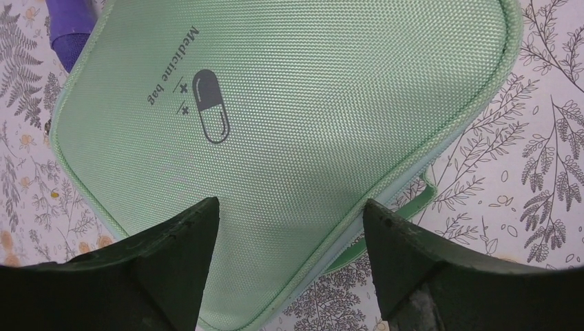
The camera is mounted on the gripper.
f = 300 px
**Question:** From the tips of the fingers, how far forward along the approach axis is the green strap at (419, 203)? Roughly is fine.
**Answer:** About 4 centimetres

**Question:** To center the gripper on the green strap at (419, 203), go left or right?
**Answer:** Right

